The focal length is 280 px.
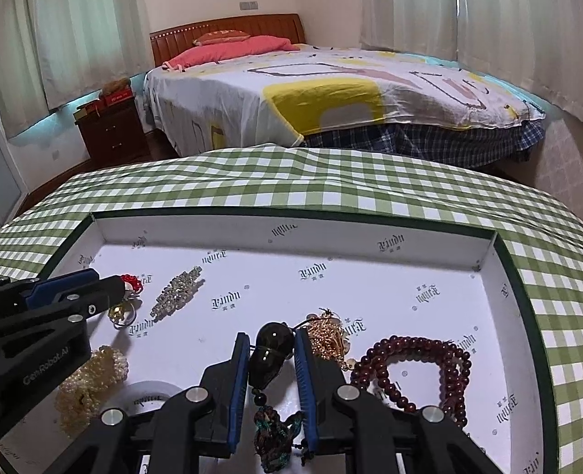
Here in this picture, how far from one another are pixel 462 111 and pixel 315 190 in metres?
0.631

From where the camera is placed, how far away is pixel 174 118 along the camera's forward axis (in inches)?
38.74

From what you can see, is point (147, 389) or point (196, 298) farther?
point (196, 298)

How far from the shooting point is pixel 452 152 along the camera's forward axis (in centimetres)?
63.3

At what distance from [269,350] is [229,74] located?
629mm

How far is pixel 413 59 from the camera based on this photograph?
124.5 centimetres

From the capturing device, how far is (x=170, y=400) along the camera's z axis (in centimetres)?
6.5

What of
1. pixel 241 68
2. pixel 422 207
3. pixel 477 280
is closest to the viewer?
pixel 477 280

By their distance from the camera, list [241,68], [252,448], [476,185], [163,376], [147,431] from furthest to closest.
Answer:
[241,68] > [476,185] > [163,376] > [252,448] > [147,431]

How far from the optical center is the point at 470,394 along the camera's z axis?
109 mm

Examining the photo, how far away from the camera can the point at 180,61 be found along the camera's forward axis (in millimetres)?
1573

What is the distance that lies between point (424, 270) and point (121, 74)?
2.393m

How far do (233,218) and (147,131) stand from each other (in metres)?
2.219

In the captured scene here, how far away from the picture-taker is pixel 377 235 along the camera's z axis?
0.582ft

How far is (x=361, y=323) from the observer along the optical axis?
0.150 m

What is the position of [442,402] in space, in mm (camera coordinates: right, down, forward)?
(78, 79, 106)

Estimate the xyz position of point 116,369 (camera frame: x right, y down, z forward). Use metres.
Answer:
(-0.099, 0.072, 0.122)

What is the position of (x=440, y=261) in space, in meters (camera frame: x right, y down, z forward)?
(0.105, 0.014, 0.176)

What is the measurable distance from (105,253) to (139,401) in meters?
0.151

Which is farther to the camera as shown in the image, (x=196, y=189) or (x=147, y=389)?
(x=196, y=189)

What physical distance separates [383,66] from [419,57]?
93.4 cm

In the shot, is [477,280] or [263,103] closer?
[477,280]

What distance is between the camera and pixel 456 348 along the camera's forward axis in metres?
0.124
